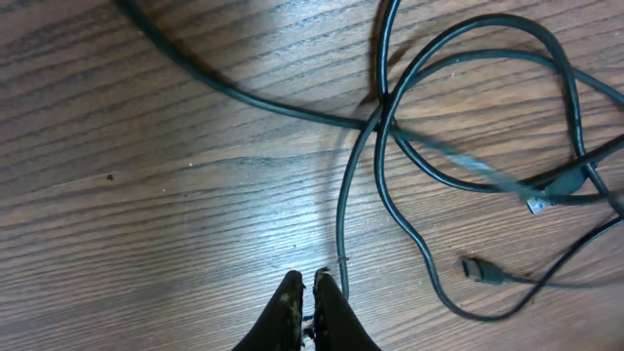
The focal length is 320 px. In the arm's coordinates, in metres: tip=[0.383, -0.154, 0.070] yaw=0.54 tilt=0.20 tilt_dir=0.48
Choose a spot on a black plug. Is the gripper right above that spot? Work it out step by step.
Black plug: pixel (482, 270)
Spot straight below the gripper: (281, 174)
Offset right in the picture ≈ 0.140 m
Offset up in the picture ≈ -0.086 m
Picture right, in the arm's axes = (cos(yaw), sin(yaw)) = (cos(0.54), sin(0.54)) = (0.858, 0.514)
Picture up, in the arm's axes = (-sin(yaw), cos(yaw)) = (-0.514, 0.858)
Move = offset right * picture right + offset up * picture up = 0.140 * (0.858, 0.514) + (-0.086) * (-0.514, 0.858) = (0.164, -0.002) m
New position = tip + move = (0.383, -0.154) + (0.164, -0.002) = (0.547, -0.156) m
Distance to move = sqrt(0.164^2 + (-0.002)^2) = 0.164 m
Lined up (within 0.02 m)? 0.164 >= 0.02, so no
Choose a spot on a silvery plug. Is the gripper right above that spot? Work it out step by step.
Silvery plug: pixel (540, 202)
Spot straight below the gripper: (281, 174)
Offset right in the picture ≈ 0.174 m
Offset up in the picture ≈ -0.037 m
Picture right, in the arm's axes = (cos(yaw), sin(yaw)) = (cos(0.54), sin(0.54)) = (0.858, 0.514)
Picture up, in the arm's axes = (-sin(yaw), cos(yaw)) = (-0.514, 0.858)
Move = offset right * picture right + offset up * picture up = 0.174 * (0.858, 0.514) + (-0.037) * (-0.514, 0.858) = (0.168, 0.058) m
New position = tip + move = (0.383, -0.154) + (0.168, 0.058) = (0.551, -0.096) m
Distance to move = sqrt(0.168^2 + 0.058^2) = 0.178 m
Lined up (within 0.02 m)? 0.178 >= 0.02, so no
